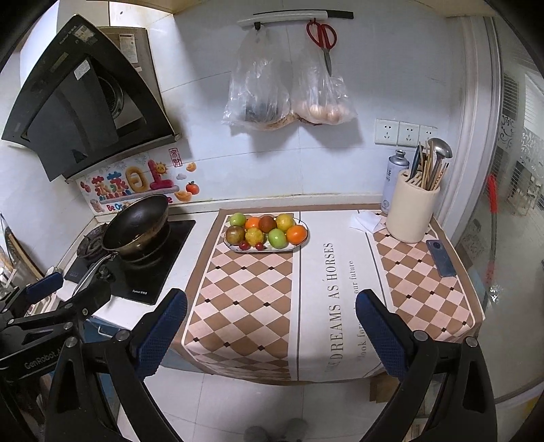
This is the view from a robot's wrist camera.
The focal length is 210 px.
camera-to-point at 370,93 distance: 49.5 cm.
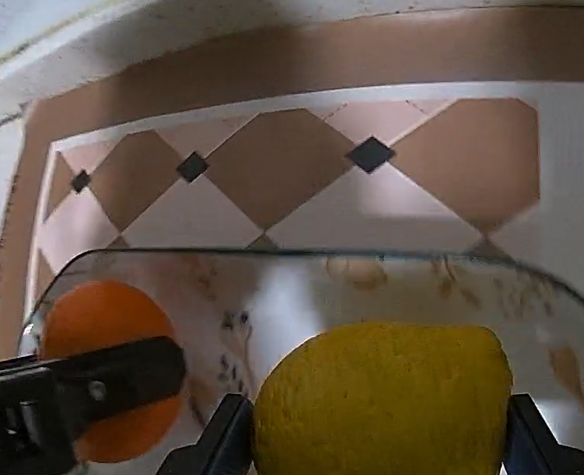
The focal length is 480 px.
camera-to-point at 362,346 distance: 9.4 cm.
